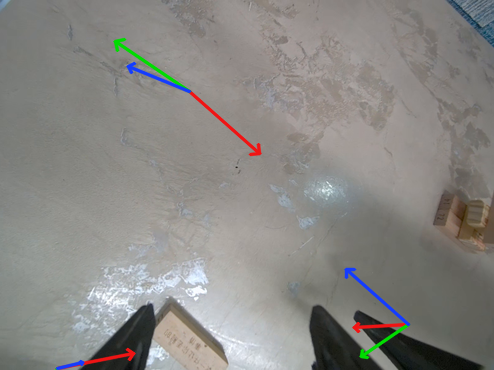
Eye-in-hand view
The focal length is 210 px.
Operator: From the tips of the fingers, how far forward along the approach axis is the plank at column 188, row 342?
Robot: 44mm along the approach axis.
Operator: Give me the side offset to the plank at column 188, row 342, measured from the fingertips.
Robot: Something like 38mm to the left.
